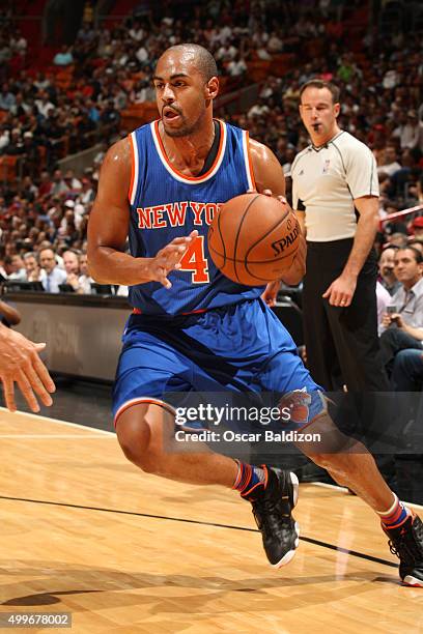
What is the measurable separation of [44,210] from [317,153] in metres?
13.3

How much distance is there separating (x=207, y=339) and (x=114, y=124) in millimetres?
17048

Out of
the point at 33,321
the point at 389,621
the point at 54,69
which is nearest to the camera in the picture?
the point at 389,621

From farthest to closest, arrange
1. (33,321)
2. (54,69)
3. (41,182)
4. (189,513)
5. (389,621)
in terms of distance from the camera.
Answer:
(54,69), (41,182), (33,321), (189,513), (389,621)

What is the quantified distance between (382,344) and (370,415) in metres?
0.63

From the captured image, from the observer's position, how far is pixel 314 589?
11.4 feet

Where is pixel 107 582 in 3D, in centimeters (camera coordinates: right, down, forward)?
(-36, 91, 348)

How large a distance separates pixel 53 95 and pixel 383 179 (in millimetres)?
11923

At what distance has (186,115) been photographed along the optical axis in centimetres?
349

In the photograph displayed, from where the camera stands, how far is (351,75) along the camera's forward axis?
16609 mm

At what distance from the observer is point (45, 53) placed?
25.3m

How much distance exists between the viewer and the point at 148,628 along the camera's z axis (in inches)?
119

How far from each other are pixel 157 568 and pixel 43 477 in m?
1.77

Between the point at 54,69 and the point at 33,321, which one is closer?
the point at 33,321

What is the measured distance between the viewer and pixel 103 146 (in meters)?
19.9

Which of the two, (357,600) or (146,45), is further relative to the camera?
(146,45)

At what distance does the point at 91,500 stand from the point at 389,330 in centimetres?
259

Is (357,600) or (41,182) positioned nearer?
(357,600)

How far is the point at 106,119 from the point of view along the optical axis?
20.1 m

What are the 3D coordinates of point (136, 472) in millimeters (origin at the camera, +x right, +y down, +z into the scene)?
(-409, 849, 5543)

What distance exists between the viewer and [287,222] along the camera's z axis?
3.35 meters

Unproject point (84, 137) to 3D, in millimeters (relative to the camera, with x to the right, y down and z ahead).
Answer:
(-2537, -3594, 20359)

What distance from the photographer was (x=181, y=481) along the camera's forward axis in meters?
3.33
